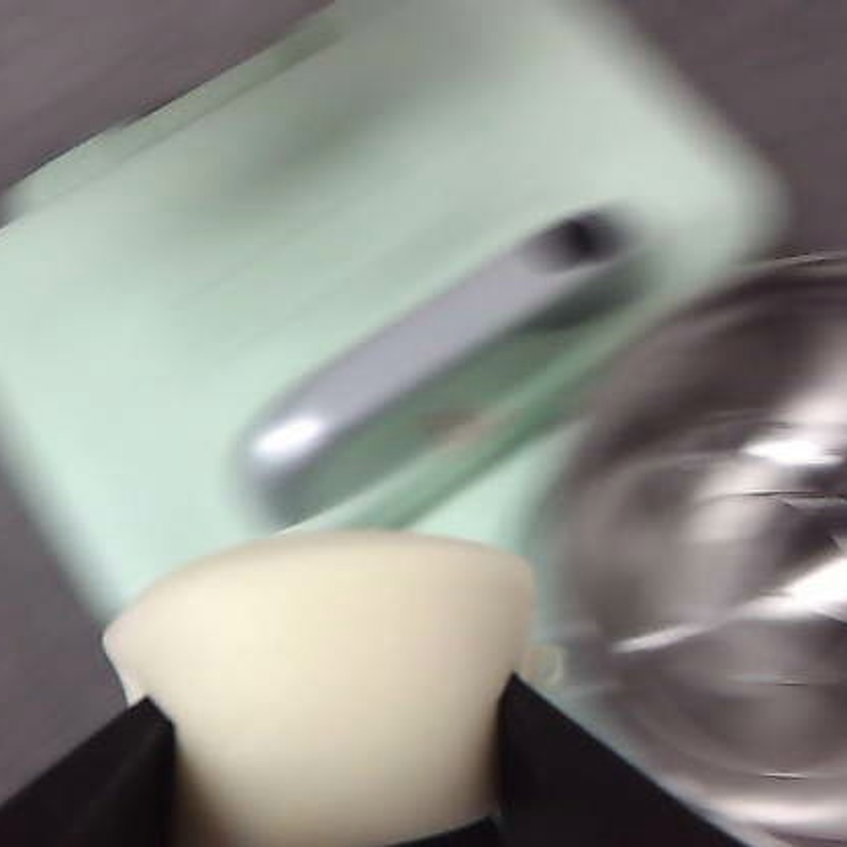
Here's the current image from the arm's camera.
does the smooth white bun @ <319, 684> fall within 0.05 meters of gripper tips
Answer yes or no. yes
